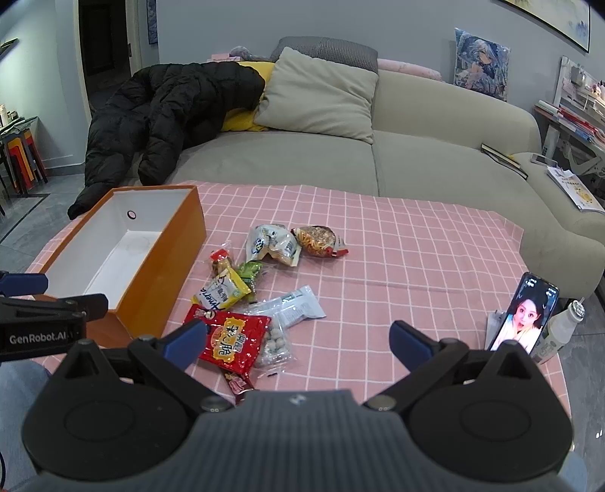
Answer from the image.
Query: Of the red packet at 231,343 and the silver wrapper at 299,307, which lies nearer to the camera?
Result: The red packet is closer.
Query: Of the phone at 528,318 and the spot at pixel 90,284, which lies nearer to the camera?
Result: The phone at 528,318 is closer.
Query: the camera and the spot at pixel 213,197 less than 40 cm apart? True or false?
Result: false
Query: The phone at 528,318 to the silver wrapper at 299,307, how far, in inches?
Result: It's about 13.8 in.
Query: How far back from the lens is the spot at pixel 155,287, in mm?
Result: 367 mm or so.
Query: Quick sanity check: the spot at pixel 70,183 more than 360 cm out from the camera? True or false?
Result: false
